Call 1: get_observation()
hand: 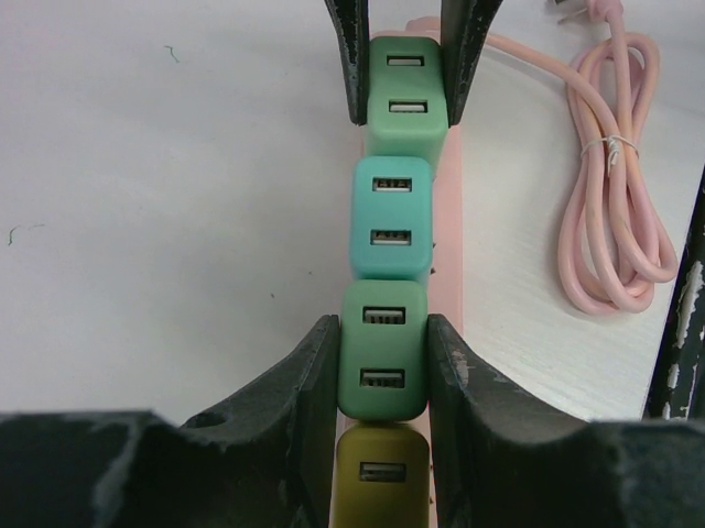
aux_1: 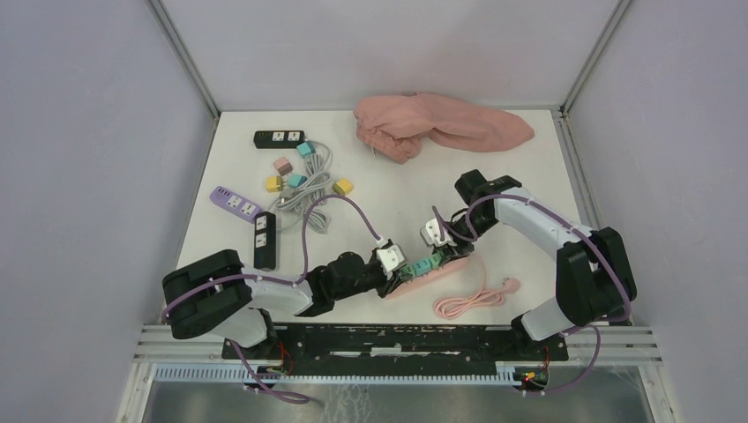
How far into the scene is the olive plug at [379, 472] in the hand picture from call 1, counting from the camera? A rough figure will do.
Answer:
12 centimeters
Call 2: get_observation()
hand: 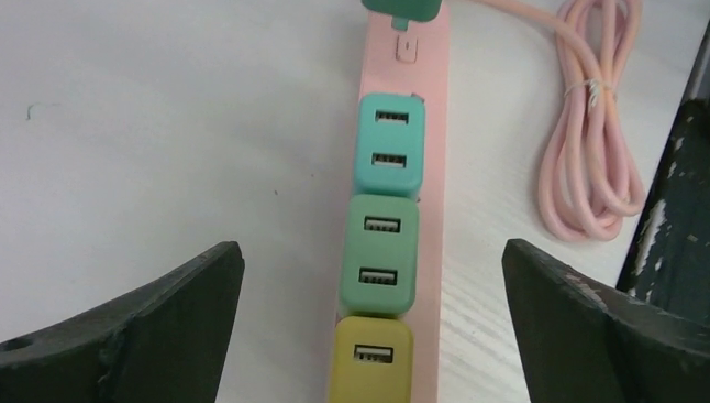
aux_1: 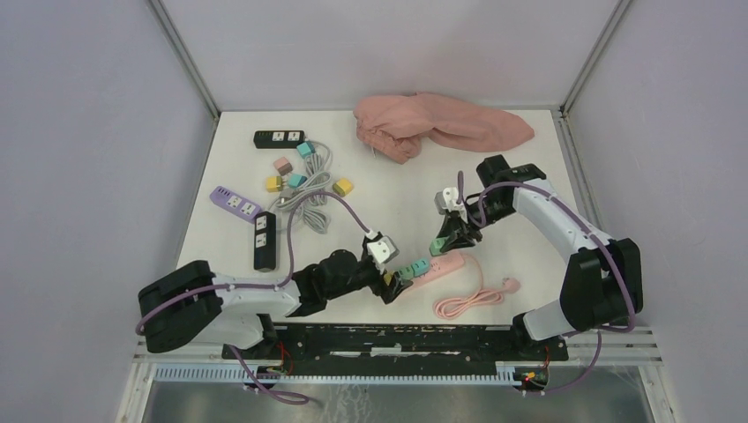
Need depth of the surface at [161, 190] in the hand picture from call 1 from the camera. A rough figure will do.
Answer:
26 centimeters
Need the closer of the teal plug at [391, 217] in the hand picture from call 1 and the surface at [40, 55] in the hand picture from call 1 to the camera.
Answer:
The teal plug at [391, 217] in the hand picture from call 1
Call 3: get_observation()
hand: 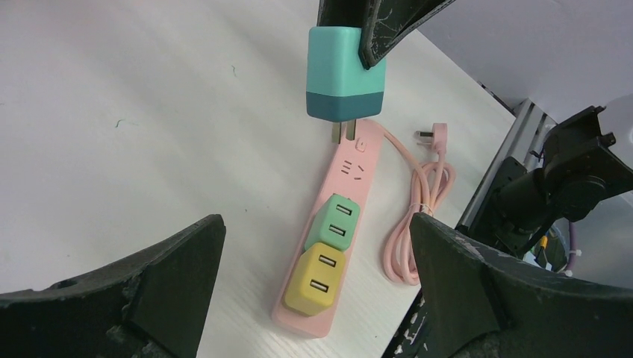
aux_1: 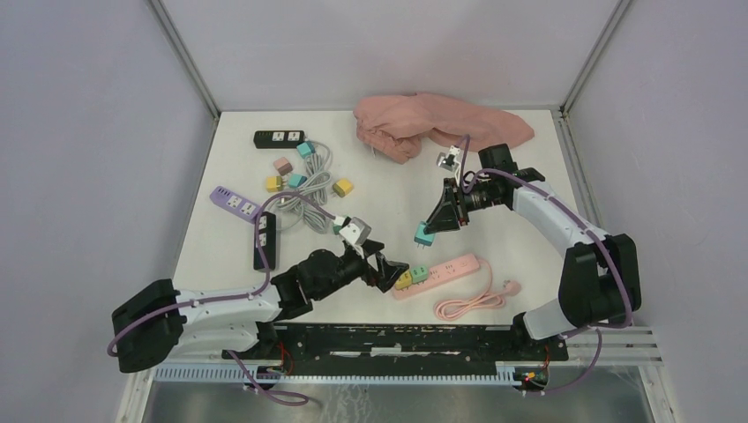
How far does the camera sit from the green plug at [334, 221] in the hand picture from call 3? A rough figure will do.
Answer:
23 centimeters
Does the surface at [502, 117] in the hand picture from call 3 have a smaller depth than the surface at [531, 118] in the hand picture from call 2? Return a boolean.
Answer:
False
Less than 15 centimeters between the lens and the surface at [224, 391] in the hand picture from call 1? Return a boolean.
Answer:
False
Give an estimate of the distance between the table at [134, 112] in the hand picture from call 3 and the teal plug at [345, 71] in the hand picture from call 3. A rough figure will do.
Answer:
23 centimeters
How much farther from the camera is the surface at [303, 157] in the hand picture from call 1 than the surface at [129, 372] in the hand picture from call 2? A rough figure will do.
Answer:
17 centimeters
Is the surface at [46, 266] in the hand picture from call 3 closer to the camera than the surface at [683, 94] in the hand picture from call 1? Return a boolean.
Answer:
True
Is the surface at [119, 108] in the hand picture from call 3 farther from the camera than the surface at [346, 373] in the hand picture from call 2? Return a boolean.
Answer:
True
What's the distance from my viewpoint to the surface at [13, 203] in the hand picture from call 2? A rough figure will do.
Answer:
23 centimeters
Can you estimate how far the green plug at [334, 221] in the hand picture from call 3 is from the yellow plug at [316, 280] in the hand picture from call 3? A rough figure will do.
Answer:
4 centimeters
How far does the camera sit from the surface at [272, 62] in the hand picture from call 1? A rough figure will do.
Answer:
29 centimeters
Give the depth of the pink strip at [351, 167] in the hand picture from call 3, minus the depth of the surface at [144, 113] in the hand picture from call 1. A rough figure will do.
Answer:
5 centimeters
